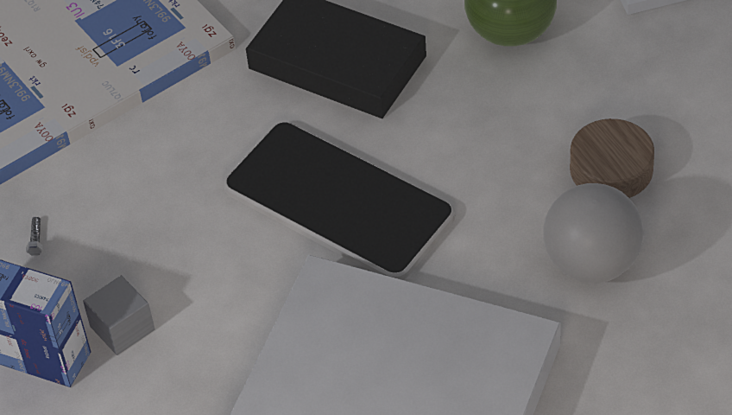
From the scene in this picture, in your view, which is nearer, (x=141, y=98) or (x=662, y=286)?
(x=662, y=286)

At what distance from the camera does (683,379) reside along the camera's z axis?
125.9 centimetres

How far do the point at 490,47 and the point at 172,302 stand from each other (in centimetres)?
29.2

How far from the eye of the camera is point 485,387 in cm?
123.4

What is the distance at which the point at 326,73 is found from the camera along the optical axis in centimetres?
140.1

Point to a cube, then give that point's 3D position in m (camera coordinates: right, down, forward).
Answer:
(119,315), at (-0.150, 0.065, 1.278)

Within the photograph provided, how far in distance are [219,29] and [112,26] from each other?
7.5cm

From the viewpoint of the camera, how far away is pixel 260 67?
56.26 inches

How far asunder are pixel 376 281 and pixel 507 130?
16.5 cm

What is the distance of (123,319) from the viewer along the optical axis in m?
1.276

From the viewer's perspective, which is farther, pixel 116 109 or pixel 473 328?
pixel 116 109

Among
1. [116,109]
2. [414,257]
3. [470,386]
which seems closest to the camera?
[470,386]

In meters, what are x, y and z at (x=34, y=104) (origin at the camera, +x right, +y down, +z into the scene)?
(-0.223, -0.069, 1.412)

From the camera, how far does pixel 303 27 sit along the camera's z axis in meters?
1.429

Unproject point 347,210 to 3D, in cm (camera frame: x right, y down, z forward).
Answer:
(-1.2, 0.2, 134.5)

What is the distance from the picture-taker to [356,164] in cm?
136.8

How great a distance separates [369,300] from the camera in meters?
1.279

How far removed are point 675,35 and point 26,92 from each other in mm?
443

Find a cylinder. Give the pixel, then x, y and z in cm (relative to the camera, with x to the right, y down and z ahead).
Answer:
(613,156), at (15.8, -3.3, 134.3)
